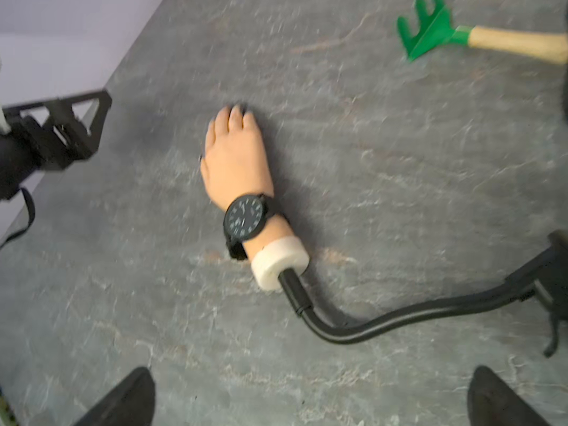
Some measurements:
(1) Are my fingertips within 0.11 meters of the watch at pixel column 249, row 212?
Solution: no
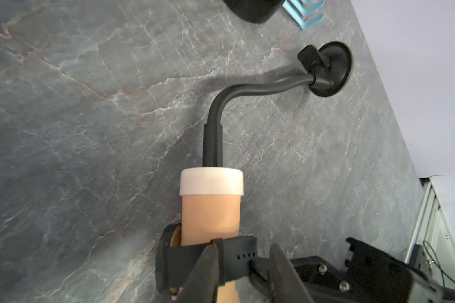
(2) Are my fingertips within 0.19 meters of the black gooseneck stalk at pixel column 328, row 62?
Solution: no
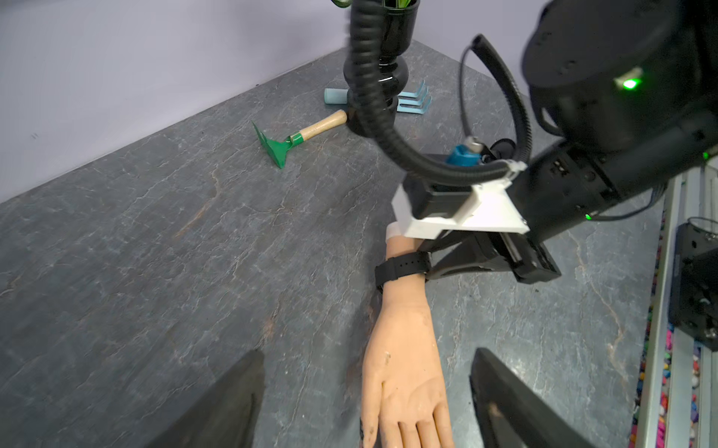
(3) Are my fingertips within 0.4 meters of the watch at pixel column 412, row 263?
Solution: yes
